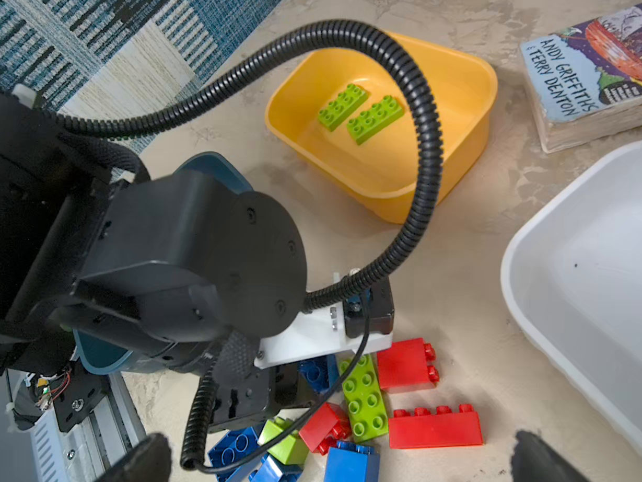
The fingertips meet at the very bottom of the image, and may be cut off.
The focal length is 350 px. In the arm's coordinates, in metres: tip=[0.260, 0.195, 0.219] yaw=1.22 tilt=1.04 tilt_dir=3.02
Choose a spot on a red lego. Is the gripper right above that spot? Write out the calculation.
Red lego: pixel (418, 430)
Spot straight below the gripper: (445, 476)
Offset right in the picture ≈ -0.011 m
Offset up in the picture ≈ 0.027 m
Picture right, in the arm's axes = (cos(yaw), sin(yaw)) = (cos(1.22), sin(1.22)) = (0.344, 0.939)
Picture up, in the arm's axes = (-sin(yaw), cos(yaw)) = (-0.939, 0.344)
Move = offset right * picture right + offset up * picture up = -0.011 * (0.344, 0.939) + 0.027 * (-0.939, 0.344) = (-0.029, -0.001) m
Target = tip + move = (0.260, 0.195) + (-0.029, -0.001) = (0.231, 0.194) m
Distance to move = sqrt((-0.029)^2 + (-0.001)^2) = 0.029 m
Lined up (within 0.02 m)? 0.029 >= 0.02, so no
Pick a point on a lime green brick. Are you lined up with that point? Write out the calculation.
Lime green brick: pixel (352, 97)
Spot straight below the gripper: (445, 476)
Offset right in the picture ≈ -0.061 m
Offset up in the picture ≈ 0.402 m
Picture right, in the arm's axes = (cos(yaw), sin(yaw)) = (cos(1.22), sin(1.22)) = (0.344, 0.939)
Picture up, in the arm's axes = (-sin(yaw), cos(yaw)) = (-0.939, 0.344)
Move = offset right * picture right + offset up * picture up = -0.061 * (0.344, 0.939) + 0.402 * (-0.939, 0.344) = (-0.398, 0.081) m
Target = tip + move = (0.260, 0.195) + (-0.398, 0.081) = (-0.138, 0.276) m
Distance to move = sqrt((-0.398)^2 + 0.081^2) = 0.406 m
Lined up (within 0.02 m)? 0.406 >= 0.02, so no
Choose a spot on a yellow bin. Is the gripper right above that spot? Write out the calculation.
Yellow bin: pixel (373, 169)
Spot straight below the gripper: (445, 476)
Offset right in the picture ≈ -0.041 m
Offset up in the picture ≈ 0.290 m
Picture right, in the arm's axes = (cos(yaw), sin(yaw)) = (cos(1.22), sin(1.22)) = (0.344, 0.939)
Picture up, in the arm's axes = (-sin(yaw), cos(yaw)) = (-0.939, 0.344)
Move = offset right * picture right + offset up * picture up = -0.041 * (0.344, 0.939) + 0.290 * (-0.939, 0.344) = (-0.286, 0.061) m
Target = tip + move = (0.260, 0.195) + (-0.286, 0.061) = (-0.026, 0.256) m
Distance to move = sqrt((-0.286)^2 + 0.061^2) = 0.292 m
Lined up (within 0.02 m)? 0.292 >= 0.02, so no
